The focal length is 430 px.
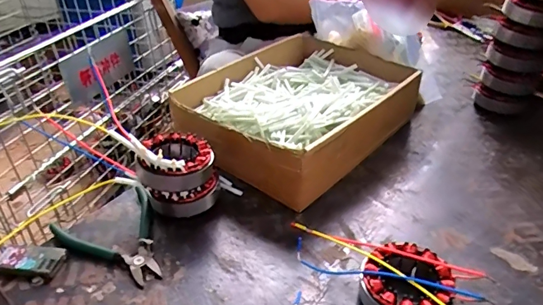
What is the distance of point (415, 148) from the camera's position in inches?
25.74

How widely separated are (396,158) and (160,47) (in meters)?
0.933

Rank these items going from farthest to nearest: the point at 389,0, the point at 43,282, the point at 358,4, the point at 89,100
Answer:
1. the point at 89,100
2. the point at 389,0
3. the point at 358,4
4. the point at 43,282

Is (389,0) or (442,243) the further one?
(389,0)

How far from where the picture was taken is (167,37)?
133.7 cm

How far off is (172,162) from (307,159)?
0.149 metres

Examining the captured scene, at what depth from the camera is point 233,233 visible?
1.654 ft

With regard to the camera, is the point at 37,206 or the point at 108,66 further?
the point at 108,66

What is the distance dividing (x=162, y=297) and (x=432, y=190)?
36.0cm

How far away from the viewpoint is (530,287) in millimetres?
443

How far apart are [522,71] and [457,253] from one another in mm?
375

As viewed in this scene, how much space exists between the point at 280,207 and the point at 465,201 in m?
0.235

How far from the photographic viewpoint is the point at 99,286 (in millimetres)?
448

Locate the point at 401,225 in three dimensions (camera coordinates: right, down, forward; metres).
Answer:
(0.154, 0.087, 0.516)

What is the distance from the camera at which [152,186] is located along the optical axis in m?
0.490

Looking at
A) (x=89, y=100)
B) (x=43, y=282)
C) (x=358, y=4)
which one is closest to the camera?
(x=43, y=282)

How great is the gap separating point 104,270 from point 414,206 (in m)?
0.370

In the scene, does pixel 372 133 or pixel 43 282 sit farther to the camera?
pixel 372 133

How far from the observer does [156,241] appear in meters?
0.491

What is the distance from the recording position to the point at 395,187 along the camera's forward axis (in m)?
0.572

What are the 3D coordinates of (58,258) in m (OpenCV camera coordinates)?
(-0.229, 0.114, 0.468)

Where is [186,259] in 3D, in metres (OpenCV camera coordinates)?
(-0.093, 0.117, 0.477)

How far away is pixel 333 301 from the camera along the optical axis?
1.409 feet
